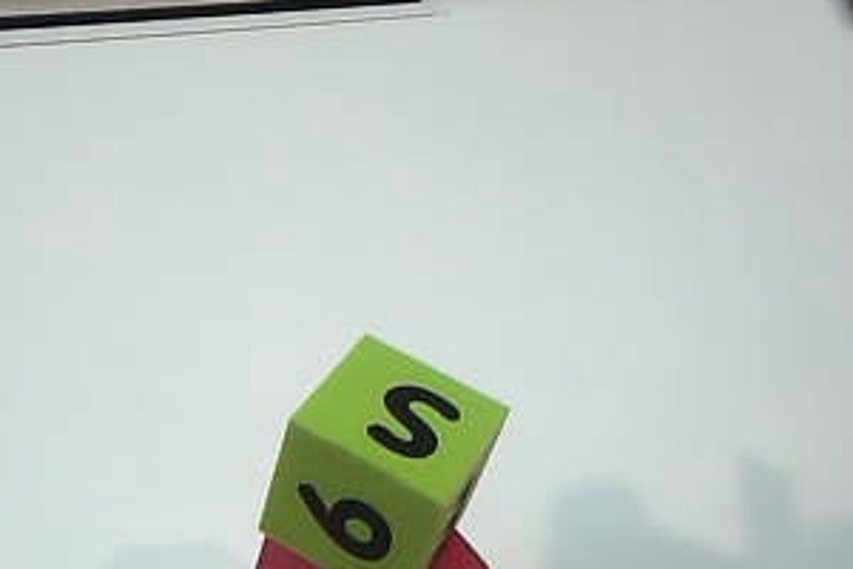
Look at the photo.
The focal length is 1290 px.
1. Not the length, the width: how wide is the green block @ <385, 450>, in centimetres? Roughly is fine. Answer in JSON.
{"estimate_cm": 5}
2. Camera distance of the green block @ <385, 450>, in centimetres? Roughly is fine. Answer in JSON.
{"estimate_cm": 36}
